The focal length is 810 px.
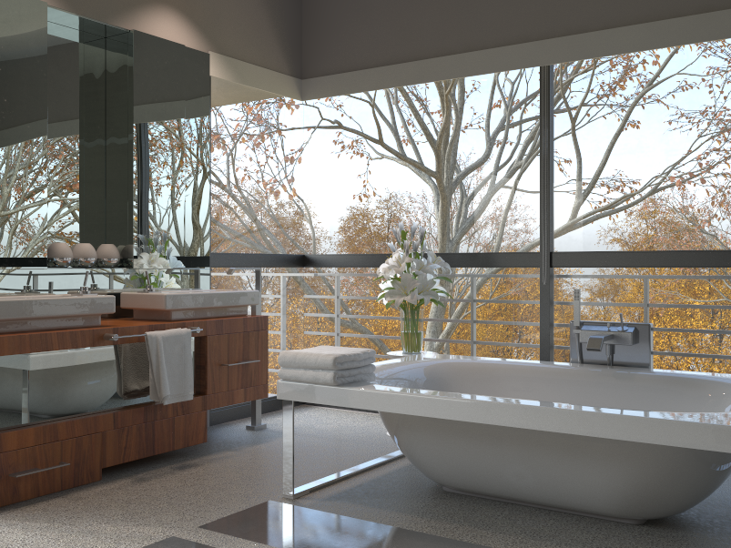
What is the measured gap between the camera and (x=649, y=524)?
3148 millimetres

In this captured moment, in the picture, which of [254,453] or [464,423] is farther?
[254,453]

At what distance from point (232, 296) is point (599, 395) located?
6.68 ft

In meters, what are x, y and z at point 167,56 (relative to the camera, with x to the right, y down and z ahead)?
(-1.15, -1.26, 4.64)

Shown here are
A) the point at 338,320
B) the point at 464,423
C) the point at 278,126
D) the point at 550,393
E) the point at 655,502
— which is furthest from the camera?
the point at 278,126

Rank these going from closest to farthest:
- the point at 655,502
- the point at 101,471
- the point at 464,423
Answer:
the point at 655,502 → the point at 464,423 → the point at 101,471

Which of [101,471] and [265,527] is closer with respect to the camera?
[265,527]

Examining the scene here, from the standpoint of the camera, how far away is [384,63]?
5391mm

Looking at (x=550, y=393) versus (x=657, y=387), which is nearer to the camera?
(x=657, y=387)

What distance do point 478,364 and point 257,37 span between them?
268cm

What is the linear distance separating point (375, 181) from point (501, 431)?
197 inches

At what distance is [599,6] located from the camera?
4.61 metres

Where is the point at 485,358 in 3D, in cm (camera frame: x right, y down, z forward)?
(64, 45, 434)

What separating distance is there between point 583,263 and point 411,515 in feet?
6.85

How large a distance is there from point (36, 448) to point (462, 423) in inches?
71.6

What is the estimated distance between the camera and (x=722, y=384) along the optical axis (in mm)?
3561

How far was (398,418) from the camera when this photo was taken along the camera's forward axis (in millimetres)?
3443

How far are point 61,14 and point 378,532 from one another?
3028 mm

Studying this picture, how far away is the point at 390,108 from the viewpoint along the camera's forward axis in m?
20.9

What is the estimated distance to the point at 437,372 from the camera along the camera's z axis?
4.18 metres

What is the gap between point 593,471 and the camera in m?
3.02

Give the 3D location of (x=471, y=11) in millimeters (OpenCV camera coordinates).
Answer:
(659, -1640, 5043)

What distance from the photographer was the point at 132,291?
446 cm
